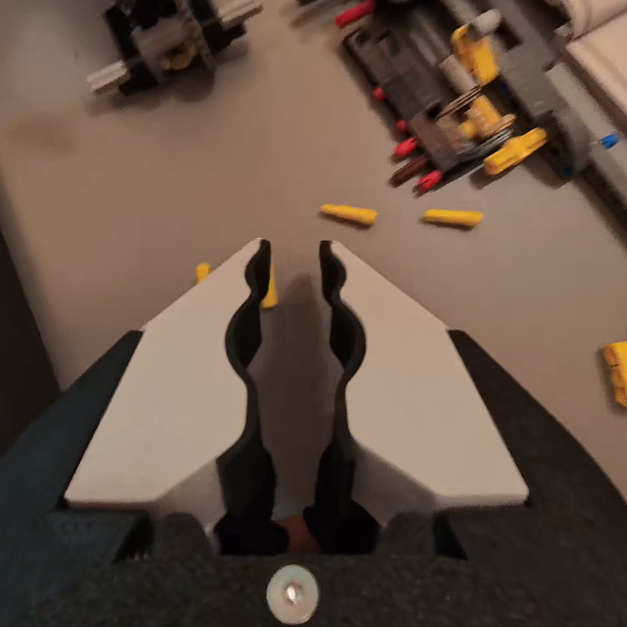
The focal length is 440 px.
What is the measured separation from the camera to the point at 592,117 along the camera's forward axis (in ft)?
0.572

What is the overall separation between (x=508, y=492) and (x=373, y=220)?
118mm

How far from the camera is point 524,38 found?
16.9cm

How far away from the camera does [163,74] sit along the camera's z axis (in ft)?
0.536

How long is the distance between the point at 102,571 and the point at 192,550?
0.035 feet

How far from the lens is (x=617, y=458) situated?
0.164 m

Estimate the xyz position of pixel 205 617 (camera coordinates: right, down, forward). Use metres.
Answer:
(-0.012, 0.033, 0.049)

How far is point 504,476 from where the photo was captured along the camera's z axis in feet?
0.224

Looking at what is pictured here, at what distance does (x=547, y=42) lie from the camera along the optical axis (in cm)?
17.7

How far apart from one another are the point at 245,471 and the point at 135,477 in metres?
0.017

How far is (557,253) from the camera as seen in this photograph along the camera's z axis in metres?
0.170

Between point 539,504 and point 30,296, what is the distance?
179 millimetres

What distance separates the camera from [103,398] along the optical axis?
7.9 cm

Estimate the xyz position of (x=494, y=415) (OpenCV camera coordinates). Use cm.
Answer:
(3.1, 1.7, 7.8)

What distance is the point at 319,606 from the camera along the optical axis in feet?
0.167

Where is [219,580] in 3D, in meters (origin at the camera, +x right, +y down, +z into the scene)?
(-0.011, 0.030, 0.052)
